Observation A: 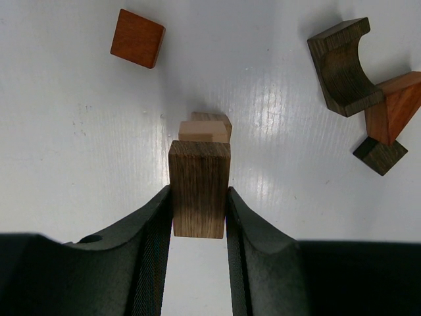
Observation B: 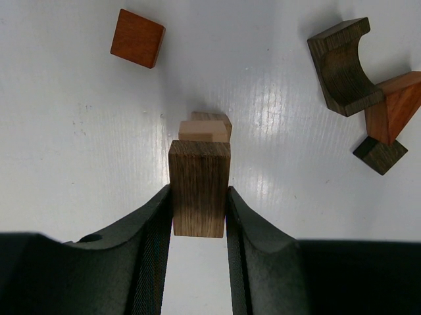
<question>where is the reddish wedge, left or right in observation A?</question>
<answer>right</answer>
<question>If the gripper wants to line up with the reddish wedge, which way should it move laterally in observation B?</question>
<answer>right</answer>
